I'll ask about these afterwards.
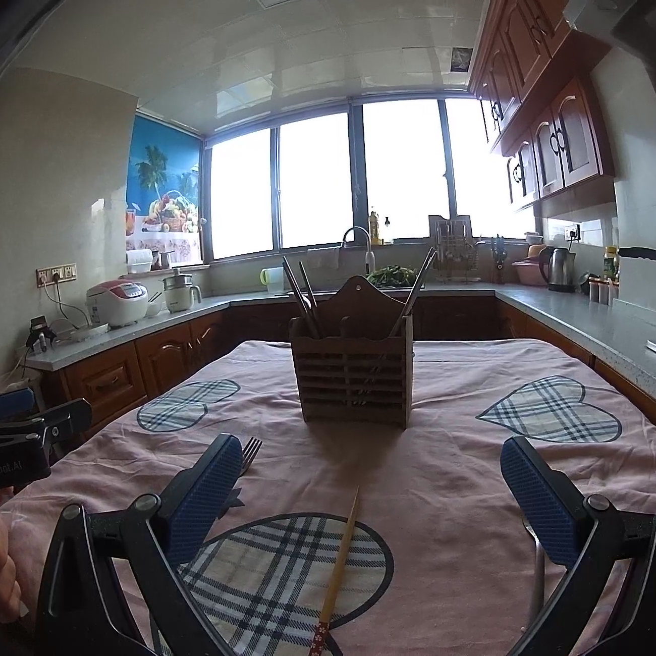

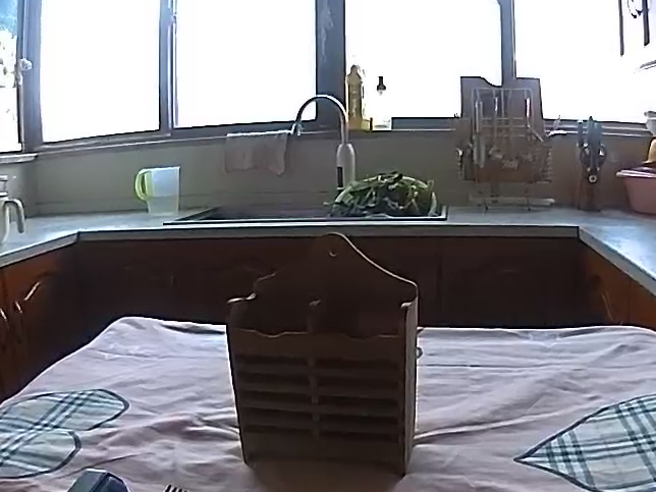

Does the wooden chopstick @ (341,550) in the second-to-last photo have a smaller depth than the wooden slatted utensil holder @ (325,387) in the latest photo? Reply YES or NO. YES
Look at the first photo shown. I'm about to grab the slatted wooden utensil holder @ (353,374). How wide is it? 14.7 cm
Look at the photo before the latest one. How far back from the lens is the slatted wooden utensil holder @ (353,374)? 37.3 cm
